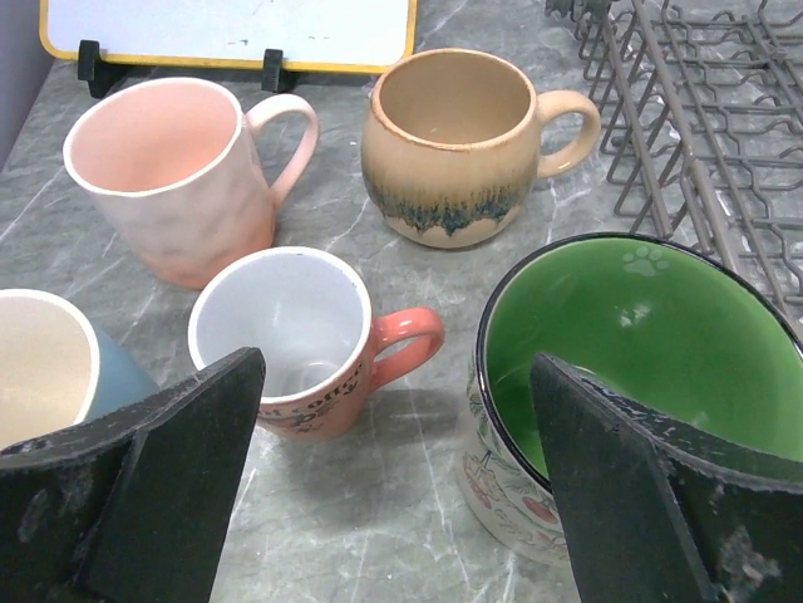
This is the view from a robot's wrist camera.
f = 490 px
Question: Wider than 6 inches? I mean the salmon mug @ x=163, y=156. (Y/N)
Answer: N

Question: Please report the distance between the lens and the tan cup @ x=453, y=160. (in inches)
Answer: roughly 9.2 inches

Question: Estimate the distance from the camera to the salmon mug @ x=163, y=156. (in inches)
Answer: roughly 11.4 inches

